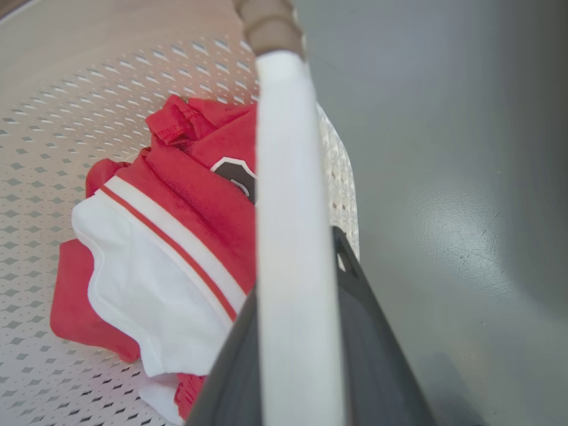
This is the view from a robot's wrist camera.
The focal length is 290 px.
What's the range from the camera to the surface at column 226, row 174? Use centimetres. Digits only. 16.2
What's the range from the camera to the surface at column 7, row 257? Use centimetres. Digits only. 19.6
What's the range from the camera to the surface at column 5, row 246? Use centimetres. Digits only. 19.4
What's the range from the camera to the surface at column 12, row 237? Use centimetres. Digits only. 19.7
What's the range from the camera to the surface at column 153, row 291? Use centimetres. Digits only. 14.7
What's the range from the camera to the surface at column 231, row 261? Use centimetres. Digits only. 14.6
